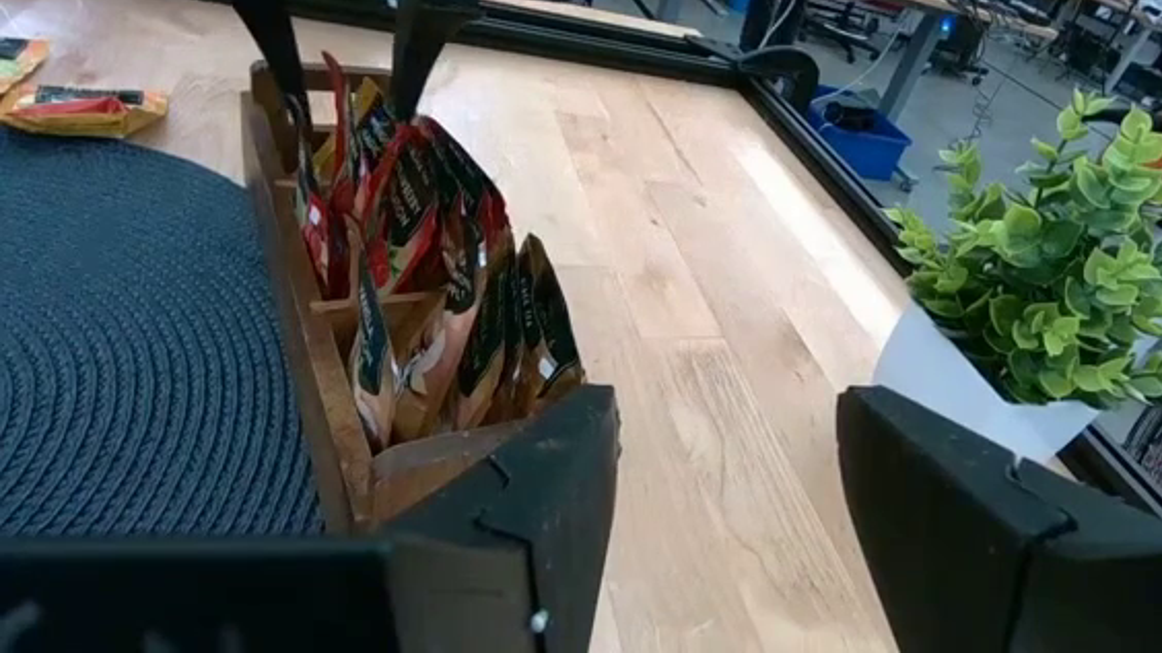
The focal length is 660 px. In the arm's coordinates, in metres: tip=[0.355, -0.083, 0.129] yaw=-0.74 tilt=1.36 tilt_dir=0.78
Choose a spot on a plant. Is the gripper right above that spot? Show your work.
Plant: at (1051, 281)
Where the gripper would land: below the picture
Gap right in the picture ≈ 0.136 m
Gap up in the picture ≈ 0.117 m
Picture right, in the arm's axes = (cos(yaw), sin(yaw)) = (cos(-0.74), sin(-0.74)) = (0.738, -0.674)
Picture up, in the arm's axes = (-sin(yaw), cos(yaw)) = (0.674, 0.738)
Move = gap right × picture right + gap up × picture up = 0.136 × (0.738, -0.674) + 0.117 × (0.674, 0.738) = (0.179, -0.005) m
New position = tip + move = (0.355, -0.083) + (0.179, -0.005) = (0.534, -0.088) m
Length of the move = √(0.179² + (-0.005)²) = 0.179 m
Lined up (within 0.02 m)? 0.179 ≥ 0.02, so no
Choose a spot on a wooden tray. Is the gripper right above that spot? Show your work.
Wooden tray: at (367, 487)
Where the gripper would land: below the picture
Gap right in the picture ≈ -0.067 m
Gap up in the picture ≈ 0.026 m
Picture right, in the arm's axes = (cos(yaw), sin(yaw)) = (cos(-0.74), sin(-0.74)) = (0.738, -0.674)
Picture up, in the arm's axes = (-sin(yaw), cos(yaw)) = (0.674, 0.738)
Move = gap right × picture right + gap up × picture up = -0.067 × (0.738, -0.674) + 0.026 × (0.674, 0.738) = (-0.032, 0.064) m
New position = tip + move = (0.355, -0.083) + (-0.032, 0.064) = (0.323, -0.019) m
Length of the move = √((-0.032)² + 0.064²) = 0.072 m
Lined up (within 0.02 m)? 0.072 ≥ 0.02, so no
